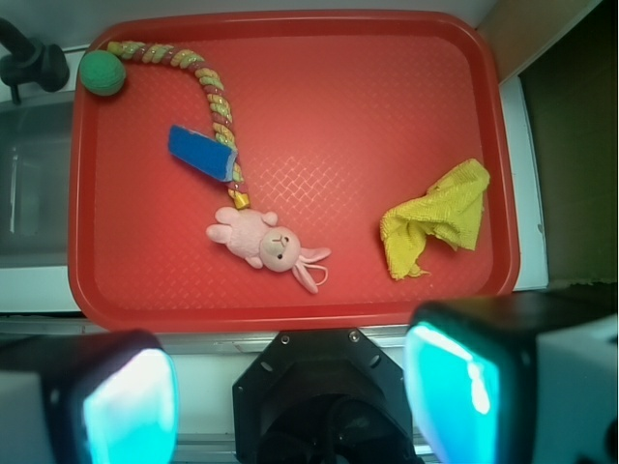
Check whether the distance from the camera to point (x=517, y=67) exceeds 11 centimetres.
Yes.
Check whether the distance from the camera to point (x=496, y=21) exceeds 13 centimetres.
Yes.
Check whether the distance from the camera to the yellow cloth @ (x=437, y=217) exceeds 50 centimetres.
No.
